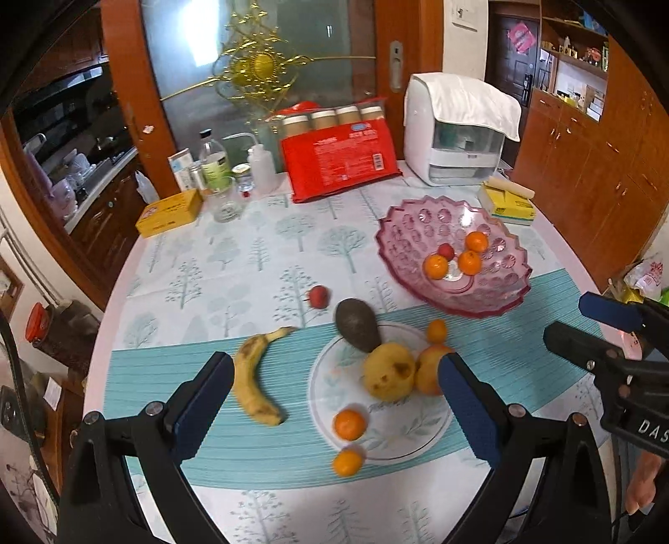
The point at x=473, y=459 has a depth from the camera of 9.4 inches.
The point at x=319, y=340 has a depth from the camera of 14.6 inches.
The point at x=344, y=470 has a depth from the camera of 9.2 inches.
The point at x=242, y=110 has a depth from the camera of 22.0 inches.
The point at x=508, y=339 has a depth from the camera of 13.4 inches.
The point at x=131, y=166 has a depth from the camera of 49.5 inches.
